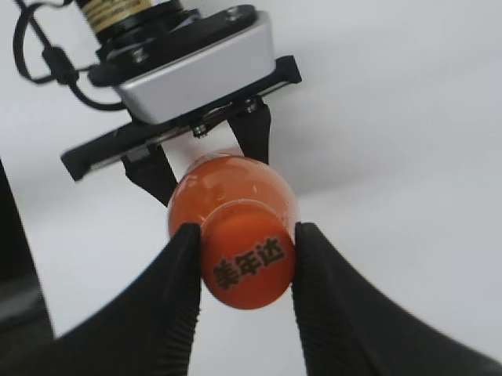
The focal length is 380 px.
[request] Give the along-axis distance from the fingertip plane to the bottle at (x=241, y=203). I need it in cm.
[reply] 1.2 centimetres.
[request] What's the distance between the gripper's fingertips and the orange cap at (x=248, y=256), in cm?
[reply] 0.8 centimetres.
